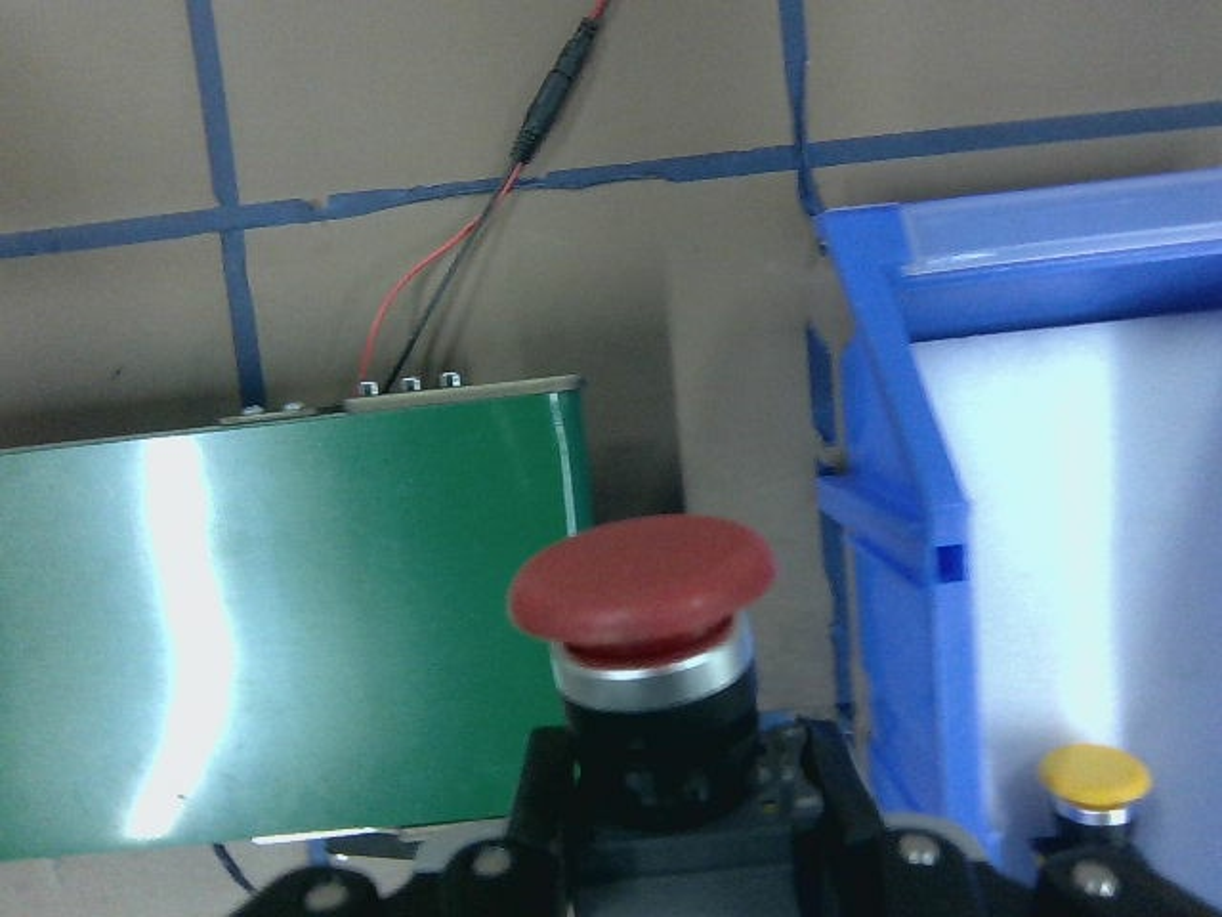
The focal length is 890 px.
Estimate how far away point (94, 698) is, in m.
0.32
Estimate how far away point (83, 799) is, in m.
0.32
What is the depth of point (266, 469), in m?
0.31
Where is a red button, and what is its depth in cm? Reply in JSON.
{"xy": [646, 591], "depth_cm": 12.9}
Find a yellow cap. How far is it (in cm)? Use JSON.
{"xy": [1096, 778], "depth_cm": 34.2}
